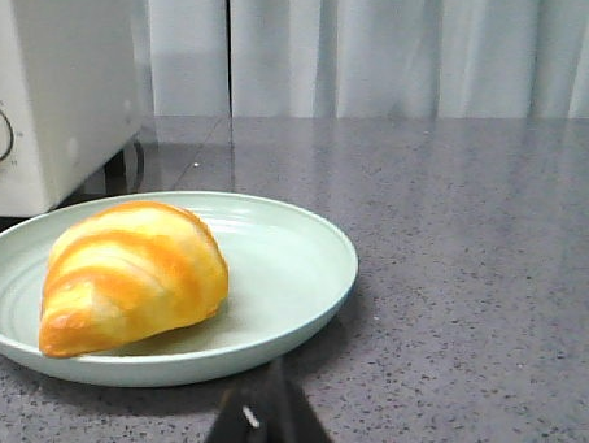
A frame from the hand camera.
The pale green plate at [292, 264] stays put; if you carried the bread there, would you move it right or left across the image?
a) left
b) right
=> b) right
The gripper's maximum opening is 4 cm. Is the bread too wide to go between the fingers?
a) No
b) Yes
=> b) Yes
